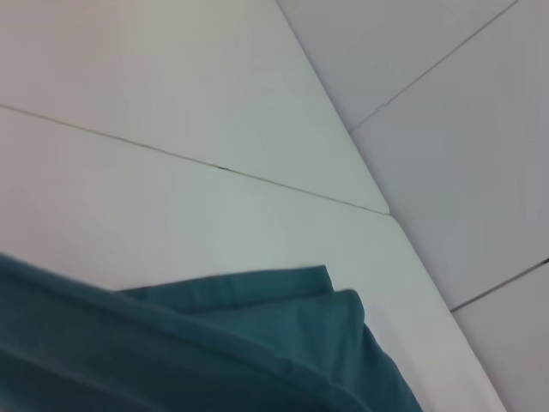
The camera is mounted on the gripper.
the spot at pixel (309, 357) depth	19.2 inches
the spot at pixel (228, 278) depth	18.4 inches
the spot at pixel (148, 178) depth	18.3 inches
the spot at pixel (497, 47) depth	35.5 inches
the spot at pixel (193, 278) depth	17.0 inches
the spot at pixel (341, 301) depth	23.1 inches
